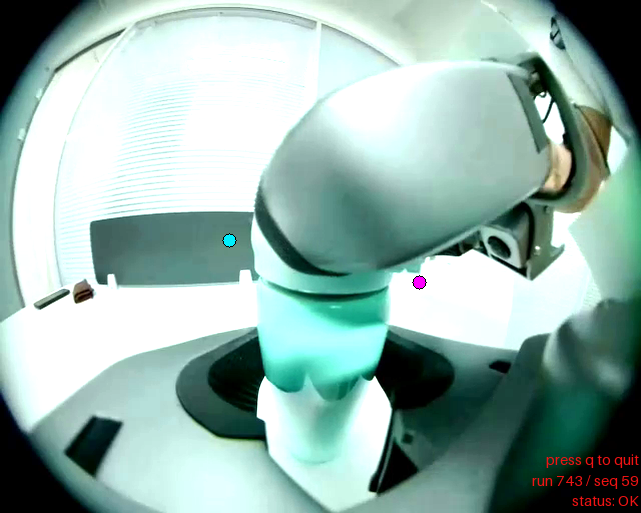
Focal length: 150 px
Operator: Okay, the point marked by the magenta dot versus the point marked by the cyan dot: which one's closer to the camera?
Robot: point marked by the cyan dot
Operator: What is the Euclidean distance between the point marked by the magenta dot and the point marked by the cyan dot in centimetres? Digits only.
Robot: 75.5
